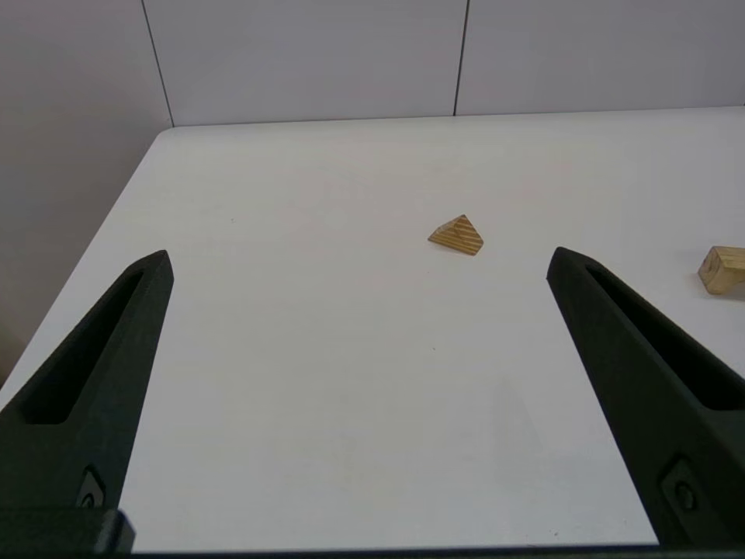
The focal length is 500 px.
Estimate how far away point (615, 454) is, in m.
0.310
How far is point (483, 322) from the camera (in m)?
0.400
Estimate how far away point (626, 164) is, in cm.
59.0
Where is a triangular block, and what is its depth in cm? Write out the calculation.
Location: (456, 234)
Edge pixels: (441, 225), (482, 239)
Size in the image = sqrt((482 - 441)**2 + (239 - 225)**2) = 43 px
True size ~ 4.1 cm
Depth = focal length * true size / size in the image = 500 * 4.1 / 43 = 47.7 cm
